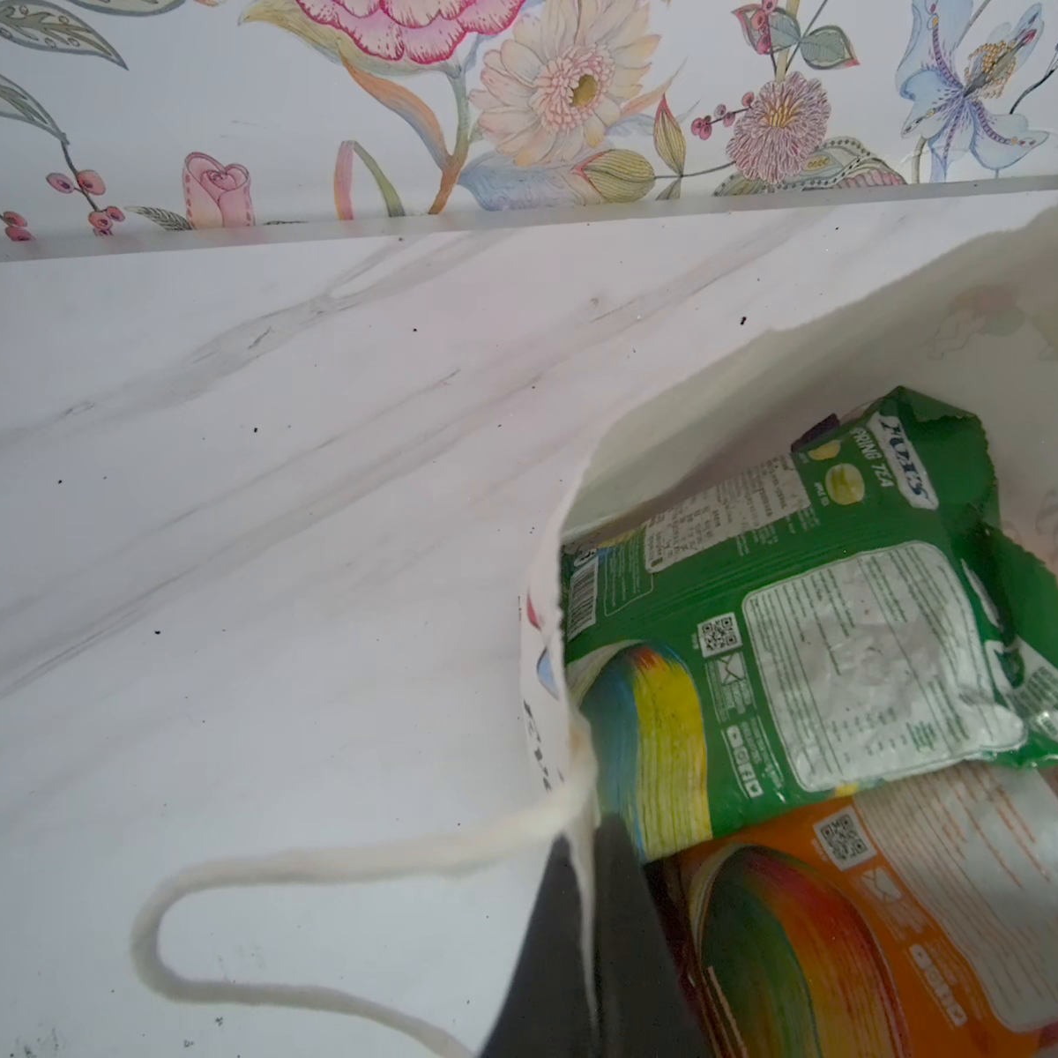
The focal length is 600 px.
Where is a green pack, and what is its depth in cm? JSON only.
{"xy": [823, 637], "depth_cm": 16.6}
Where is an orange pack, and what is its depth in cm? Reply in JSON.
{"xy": [905, 920], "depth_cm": 15.2}
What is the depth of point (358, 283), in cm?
43.6
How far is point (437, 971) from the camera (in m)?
0.28
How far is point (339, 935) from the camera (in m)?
0.28
